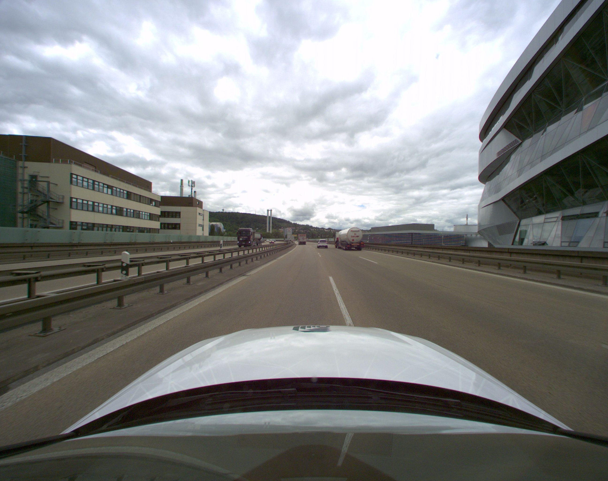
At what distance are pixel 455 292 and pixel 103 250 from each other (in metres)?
25.9

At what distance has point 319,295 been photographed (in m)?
6.42

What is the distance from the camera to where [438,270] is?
11343 mm

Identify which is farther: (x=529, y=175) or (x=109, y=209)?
(x=109, y=209)

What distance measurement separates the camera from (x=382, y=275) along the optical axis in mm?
9788

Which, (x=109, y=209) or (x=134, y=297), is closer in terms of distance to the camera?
(x=134, y=297)

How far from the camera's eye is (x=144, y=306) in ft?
16.4

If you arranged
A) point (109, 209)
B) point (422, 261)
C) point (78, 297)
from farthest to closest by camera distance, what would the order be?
1. point (109, 209)
2. point (422, 261)
3. point (78, 297)

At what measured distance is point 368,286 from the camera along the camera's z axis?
7550 millimetres

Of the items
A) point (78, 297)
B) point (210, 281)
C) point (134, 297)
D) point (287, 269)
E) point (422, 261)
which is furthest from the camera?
point (422, 261)

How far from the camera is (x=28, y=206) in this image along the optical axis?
123ft

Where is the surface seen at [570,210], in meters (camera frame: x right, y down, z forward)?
(35.91, -3.82, 31.15)

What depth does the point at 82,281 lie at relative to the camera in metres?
7.31

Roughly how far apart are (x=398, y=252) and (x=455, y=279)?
17.0 metres

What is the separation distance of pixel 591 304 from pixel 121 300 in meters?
10.7

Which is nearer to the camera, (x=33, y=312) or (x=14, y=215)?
(x=33, y=312)

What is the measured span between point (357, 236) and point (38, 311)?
30.7 meters

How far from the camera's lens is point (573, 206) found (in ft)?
101

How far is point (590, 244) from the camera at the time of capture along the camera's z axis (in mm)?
26975

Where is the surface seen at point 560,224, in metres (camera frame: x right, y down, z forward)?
(35.59, -2.06, 32.03)

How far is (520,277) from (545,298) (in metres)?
3.97

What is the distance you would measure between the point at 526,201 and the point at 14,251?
60713 millimetres

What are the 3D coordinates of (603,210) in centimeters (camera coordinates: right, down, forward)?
(3464, -331, 2667)
